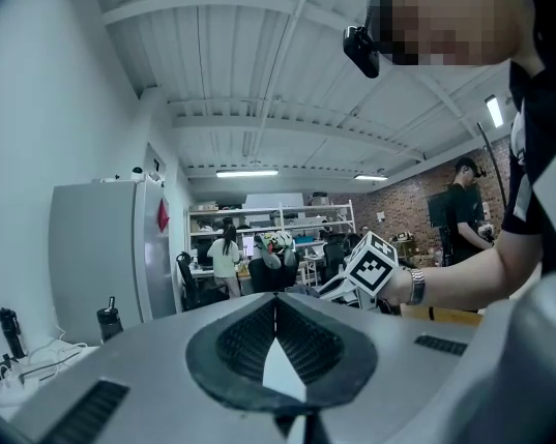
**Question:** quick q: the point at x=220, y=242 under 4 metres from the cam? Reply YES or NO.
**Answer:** YES.

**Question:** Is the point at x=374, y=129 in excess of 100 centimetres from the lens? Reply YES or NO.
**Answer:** YES.

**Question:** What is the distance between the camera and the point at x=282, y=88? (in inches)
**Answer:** The depth is 59.2 inches.

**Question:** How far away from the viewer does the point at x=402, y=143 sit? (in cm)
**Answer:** Somewhere near 266.2 centimetres.

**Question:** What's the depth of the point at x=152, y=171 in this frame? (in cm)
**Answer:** Its depth is about 121.6 centimetres.

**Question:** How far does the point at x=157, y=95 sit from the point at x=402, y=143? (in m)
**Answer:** Straight line: 4.261 metres.

